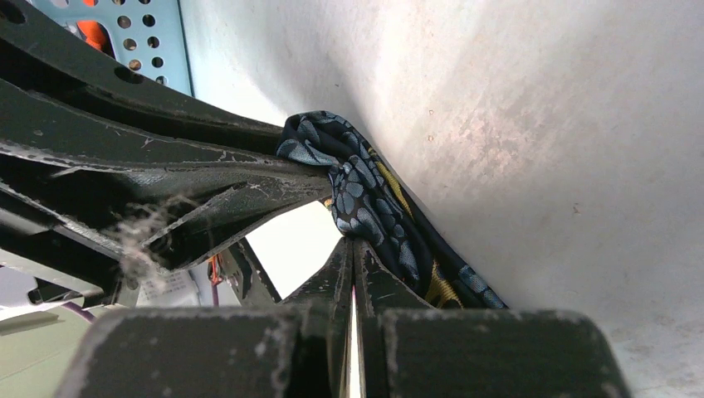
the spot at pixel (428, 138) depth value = 11.4 centimetres
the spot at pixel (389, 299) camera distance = 8.2 centimetres
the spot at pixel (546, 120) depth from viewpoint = 8.3 centimetres
